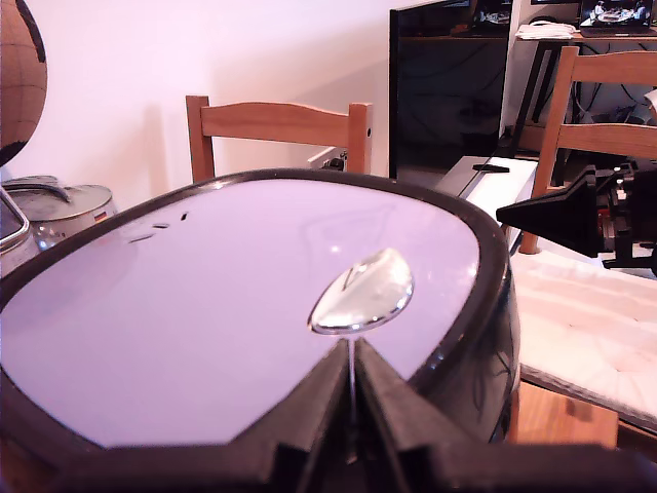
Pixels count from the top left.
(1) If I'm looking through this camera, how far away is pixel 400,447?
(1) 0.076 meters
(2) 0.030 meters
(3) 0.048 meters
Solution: 1
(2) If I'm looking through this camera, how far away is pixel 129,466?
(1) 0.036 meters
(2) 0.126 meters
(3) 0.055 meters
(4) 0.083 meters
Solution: 3
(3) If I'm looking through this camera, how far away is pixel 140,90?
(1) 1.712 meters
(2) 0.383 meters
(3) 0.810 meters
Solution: 3
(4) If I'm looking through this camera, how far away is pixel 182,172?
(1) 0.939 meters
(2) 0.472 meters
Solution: 1
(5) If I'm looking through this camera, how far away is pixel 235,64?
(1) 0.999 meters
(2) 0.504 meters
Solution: 1
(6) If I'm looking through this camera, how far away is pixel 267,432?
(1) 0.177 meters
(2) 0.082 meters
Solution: 2
